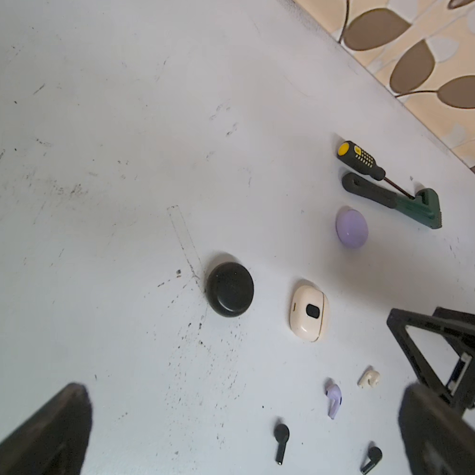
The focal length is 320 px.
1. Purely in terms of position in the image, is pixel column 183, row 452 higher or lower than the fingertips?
Lower
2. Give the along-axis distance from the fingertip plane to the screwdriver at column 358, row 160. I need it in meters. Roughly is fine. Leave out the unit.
0.37
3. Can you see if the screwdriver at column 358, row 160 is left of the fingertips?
No
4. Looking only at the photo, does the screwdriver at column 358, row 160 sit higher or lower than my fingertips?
Higher
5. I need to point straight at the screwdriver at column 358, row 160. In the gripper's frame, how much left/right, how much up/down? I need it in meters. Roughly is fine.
right by 0.16 and down by 0.04
